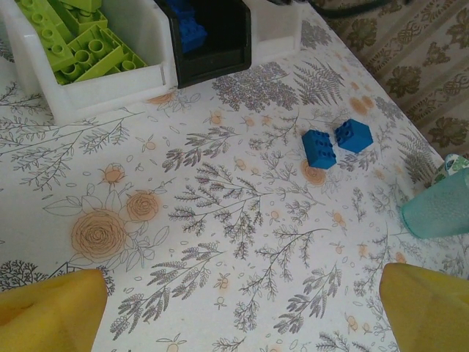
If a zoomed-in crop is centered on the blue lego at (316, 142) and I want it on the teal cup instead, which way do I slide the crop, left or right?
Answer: right
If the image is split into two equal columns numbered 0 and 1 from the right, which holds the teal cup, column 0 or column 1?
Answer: column 0
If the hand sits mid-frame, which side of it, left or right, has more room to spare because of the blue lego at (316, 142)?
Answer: left
